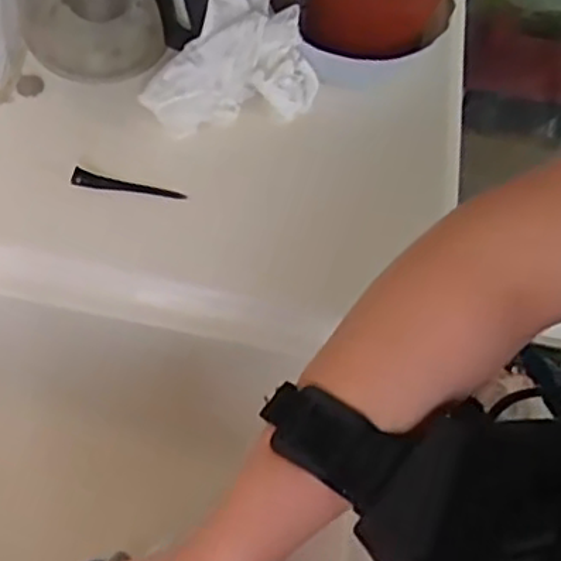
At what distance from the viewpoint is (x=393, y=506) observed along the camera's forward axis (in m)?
0.38

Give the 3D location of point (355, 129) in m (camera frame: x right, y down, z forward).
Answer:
(0.059, -0.122, 0.663)

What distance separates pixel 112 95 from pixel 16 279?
165 mm

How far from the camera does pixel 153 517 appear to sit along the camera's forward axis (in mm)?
748

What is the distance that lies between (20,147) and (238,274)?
19.4cm

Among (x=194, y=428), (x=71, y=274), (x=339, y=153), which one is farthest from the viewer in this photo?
(x=194, y=428)

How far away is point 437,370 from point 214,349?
23.6 centimetres

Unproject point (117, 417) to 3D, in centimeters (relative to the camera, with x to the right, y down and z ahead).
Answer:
(-14.9, 12.5, 72.8)

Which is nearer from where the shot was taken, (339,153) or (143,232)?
(143,232)

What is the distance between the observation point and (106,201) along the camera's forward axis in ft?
1.95

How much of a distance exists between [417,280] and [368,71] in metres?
0.30

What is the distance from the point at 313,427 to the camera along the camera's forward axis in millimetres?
392

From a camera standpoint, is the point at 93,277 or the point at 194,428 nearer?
the point at 93,277

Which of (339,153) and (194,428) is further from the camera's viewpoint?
(194,428)

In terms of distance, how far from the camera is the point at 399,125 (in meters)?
0.67

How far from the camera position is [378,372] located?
40.5 cm

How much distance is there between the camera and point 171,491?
751 mm

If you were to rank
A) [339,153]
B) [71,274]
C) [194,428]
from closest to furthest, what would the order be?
[71,274], [339,153], [194,428]

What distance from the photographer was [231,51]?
60.1cm

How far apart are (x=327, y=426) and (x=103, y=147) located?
0.31 m

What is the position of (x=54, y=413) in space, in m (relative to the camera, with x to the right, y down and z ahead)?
(-0.206, 0.122, 0.719)

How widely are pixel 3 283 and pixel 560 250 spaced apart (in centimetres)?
37.5

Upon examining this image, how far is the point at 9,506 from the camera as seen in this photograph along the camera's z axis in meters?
0.72
